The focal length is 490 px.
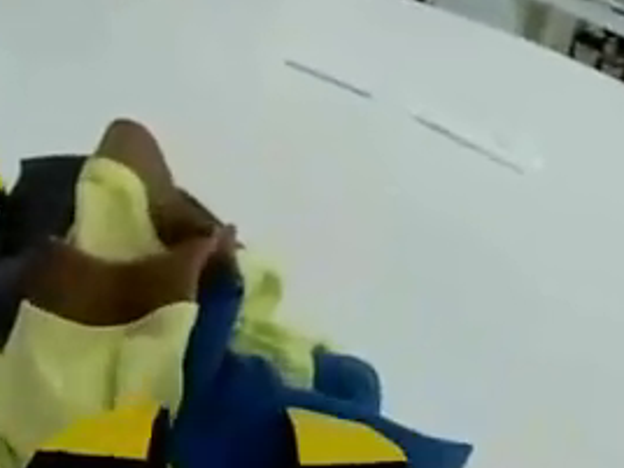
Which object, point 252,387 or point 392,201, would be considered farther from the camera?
point 392,201

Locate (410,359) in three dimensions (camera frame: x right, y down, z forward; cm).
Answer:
(4.7, 5.8, 22.1)

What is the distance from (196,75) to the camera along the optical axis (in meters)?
0.454

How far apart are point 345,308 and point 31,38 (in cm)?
52.9

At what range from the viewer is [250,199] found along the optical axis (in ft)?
0.985

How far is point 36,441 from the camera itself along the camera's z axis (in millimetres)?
109

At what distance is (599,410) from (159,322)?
21.7 centimetres

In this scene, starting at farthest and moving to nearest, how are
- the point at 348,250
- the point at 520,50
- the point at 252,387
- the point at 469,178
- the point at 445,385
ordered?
the point at 520,50, the point at 469,178, the point at 348,250, the point at 445,385, the point at 252,387

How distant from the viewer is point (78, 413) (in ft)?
0.349

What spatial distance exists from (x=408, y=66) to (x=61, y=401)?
1.824 feet

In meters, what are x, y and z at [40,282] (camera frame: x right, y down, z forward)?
(-0.071, 0.015, 0.117)

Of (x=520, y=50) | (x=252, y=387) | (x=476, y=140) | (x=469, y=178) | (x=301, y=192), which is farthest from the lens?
(x=520, y=50)

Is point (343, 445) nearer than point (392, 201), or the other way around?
point (343, 445)

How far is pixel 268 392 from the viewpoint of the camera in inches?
4.97

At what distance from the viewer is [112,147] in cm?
14.1

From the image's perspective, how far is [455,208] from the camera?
13.05 inches

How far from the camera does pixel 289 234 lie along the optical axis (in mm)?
279

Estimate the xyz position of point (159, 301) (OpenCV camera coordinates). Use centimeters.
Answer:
(-3.8, 1.8, 12.1)

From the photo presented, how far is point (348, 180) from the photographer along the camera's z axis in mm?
338

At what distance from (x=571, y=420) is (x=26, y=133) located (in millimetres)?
396

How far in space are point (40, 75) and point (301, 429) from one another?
0.454 m

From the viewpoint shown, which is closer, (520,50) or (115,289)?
(115,289)
